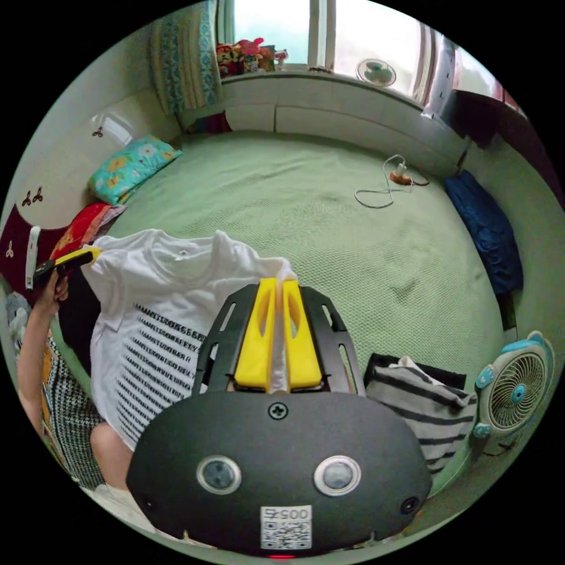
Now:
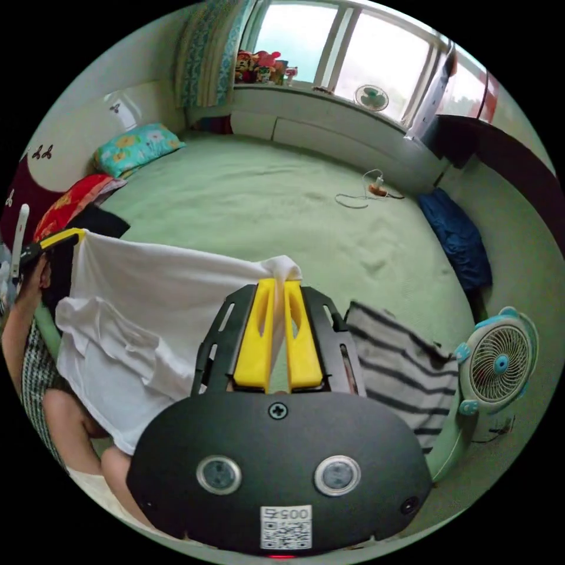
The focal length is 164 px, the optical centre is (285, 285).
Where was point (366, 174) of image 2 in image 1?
[387, 161]
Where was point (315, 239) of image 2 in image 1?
[336, 261]
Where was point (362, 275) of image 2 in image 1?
[392, 302]
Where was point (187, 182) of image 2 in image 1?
[186, 200]
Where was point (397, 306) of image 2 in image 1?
[428, 334]
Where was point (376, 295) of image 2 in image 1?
[406, 326]
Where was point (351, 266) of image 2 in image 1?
[379, 292]
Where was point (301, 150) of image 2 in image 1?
[309, 139]
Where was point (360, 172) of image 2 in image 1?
[379, 157]
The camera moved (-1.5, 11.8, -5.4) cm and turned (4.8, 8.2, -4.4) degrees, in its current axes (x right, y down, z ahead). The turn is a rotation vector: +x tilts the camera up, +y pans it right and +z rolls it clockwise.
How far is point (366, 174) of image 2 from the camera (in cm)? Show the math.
In image 1: (387, 161)
Lens distortion: too large to triangulate
Depth ≈ 99.9 cm
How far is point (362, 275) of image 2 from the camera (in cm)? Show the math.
In image 1: (392, 302)
Lens distortion: too large to triangulate
Depth ≈ 42.7 cm
